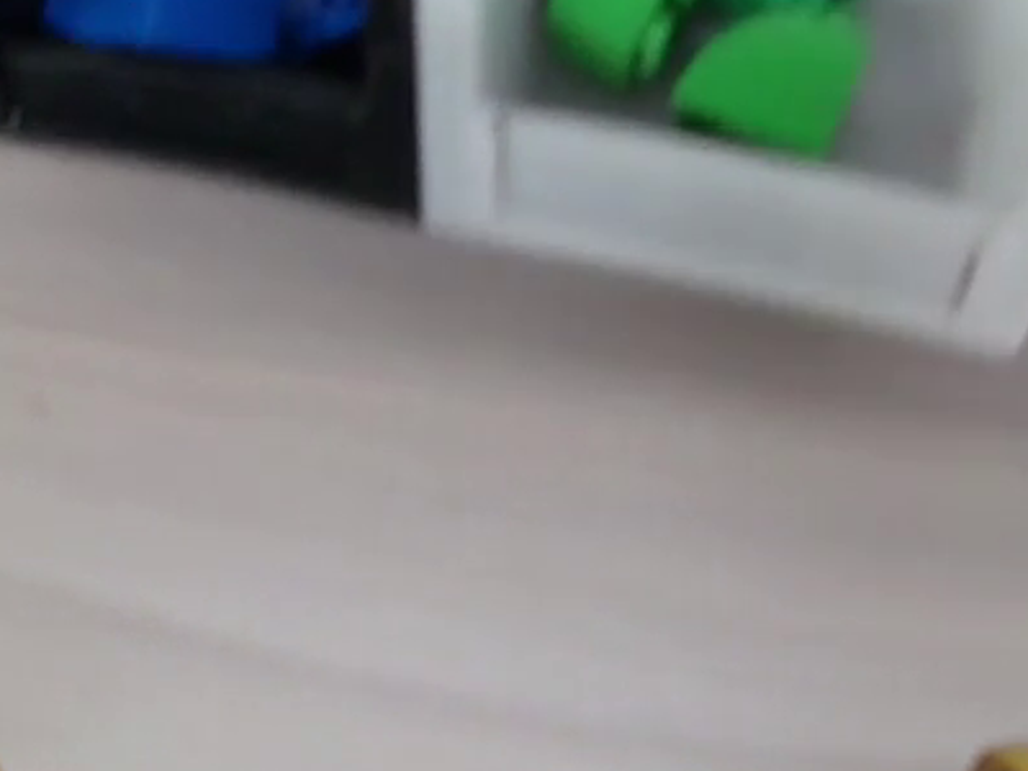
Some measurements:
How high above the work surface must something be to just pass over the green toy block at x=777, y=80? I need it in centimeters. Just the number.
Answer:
3.7
